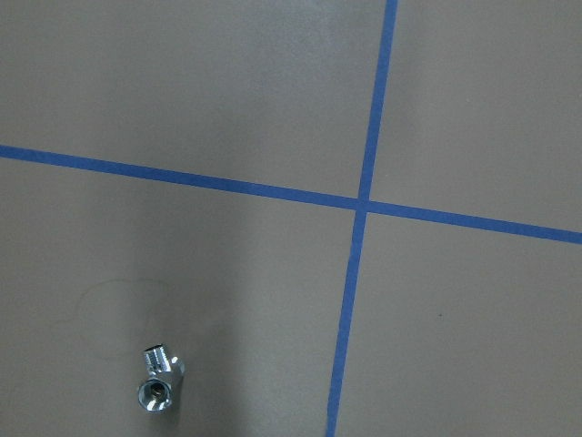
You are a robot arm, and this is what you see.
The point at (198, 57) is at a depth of 0.360 m.
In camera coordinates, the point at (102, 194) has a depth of 0.359 m.
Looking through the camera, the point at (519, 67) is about 0.373 m away.
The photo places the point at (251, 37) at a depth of 0.362 m.
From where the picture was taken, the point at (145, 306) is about 0.364 m away.
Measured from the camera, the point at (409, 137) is 0.370 m away.
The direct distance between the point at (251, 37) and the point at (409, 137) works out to 0.163 m.
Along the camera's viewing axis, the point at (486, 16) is 0.371 m out.
